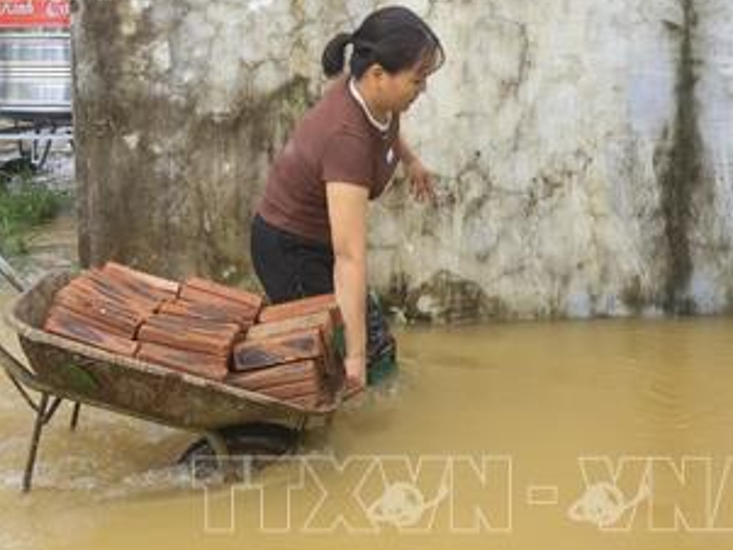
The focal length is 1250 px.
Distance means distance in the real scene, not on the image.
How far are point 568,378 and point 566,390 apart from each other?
148 mm

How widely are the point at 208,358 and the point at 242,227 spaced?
193cm

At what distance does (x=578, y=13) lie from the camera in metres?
5.52

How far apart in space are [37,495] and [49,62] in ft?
15.5

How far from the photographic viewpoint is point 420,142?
5.65m

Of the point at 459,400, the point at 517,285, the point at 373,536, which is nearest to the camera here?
the point at 373,536

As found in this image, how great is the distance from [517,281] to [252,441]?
2.07 meters

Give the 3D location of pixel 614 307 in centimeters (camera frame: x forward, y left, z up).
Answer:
(584, -117, -16)

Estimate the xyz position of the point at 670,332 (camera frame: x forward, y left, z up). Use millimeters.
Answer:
(5681, -1393, -265)

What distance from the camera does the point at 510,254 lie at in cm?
577

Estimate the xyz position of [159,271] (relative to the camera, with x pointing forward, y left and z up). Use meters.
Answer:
(5.75, 0.92, 0.02)

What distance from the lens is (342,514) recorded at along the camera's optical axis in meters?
3.92

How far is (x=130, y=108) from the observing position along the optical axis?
18.3 ft

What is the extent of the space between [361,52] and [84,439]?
167cm

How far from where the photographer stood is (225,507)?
155 inches

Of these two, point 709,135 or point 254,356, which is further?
point 709,135

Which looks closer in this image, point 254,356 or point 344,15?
point 254,356

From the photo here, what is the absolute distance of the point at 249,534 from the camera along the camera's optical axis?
3.79m

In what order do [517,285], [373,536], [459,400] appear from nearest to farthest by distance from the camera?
1. [373,536]
2. [459,400]
3. [517,285]

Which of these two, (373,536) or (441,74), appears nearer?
(373,536)

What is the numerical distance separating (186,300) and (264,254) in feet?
1.32

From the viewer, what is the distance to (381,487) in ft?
13.5

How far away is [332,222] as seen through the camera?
3926 millimetres
